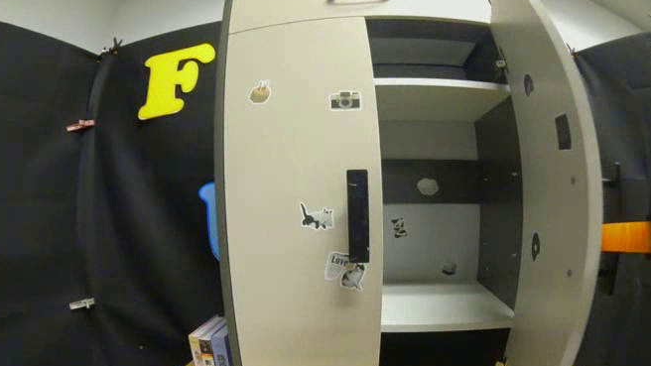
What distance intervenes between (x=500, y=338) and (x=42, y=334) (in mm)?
1284

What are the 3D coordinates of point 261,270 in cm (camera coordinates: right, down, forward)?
(-10.5, 15.9, 48.9)

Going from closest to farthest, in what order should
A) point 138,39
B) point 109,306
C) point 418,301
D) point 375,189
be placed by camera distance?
point 375,189
point 418,301
point 109,306
point 138,39

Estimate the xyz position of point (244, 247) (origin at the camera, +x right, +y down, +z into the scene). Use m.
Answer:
(-0.133, 0.118, 0.498)

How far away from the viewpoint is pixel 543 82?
340mm

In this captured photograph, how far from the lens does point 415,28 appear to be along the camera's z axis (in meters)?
0.532

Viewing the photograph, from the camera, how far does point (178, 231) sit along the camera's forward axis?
0.934 m

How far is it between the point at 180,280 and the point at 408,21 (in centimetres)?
102.6

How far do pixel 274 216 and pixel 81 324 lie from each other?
0.939 m

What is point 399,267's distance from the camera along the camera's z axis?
2.388ft

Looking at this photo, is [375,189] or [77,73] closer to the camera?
[375,189]

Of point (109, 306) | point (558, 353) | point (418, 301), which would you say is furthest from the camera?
point (109, 306)

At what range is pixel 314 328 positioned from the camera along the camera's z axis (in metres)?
0.466

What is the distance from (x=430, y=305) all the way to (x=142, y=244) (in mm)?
909

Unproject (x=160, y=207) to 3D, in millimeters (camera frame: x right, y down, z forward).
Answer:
(-539, 71, 940)

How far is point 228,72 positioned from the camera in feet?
1.760

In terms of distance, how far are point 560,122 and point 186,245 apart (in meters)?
1.012

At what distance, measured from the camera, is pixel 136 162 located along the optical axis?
95.5 centimetres

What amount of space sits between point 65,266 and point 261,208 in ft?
2.806

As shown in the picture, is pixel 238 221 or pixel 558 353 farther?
pixel 238 221

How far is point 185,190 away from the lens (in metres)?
0.946

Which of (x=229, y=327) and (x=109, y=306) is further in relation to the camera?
(x=109, y=306)

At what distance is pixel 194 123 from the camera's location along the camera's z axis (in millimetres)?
968
